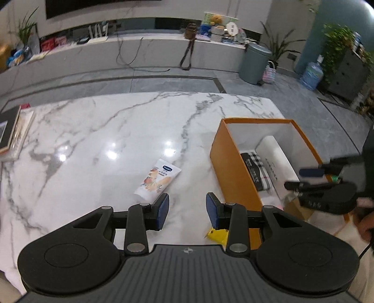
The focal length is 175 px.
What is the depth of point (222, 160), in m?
0.351
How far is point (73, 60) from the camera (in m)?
1.246
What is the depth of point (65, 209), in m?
0.288
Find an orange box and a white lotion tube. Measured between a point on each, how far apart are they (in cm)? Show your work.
Orange box: pixel (231, 168), depth ~ 31.5 cm
White lotion tube: pixel (157, 179), depth ~ 34.5 cm
Gap across the image ~ 14.3 cm
Depth gap = 34.5 - 31.5 = 3.0 cm
Straight-line distance = sqrt(gap across the image**2 + depth gap**2) = sqrt(14.3**2 + 3.0**2) = 14.6 cm
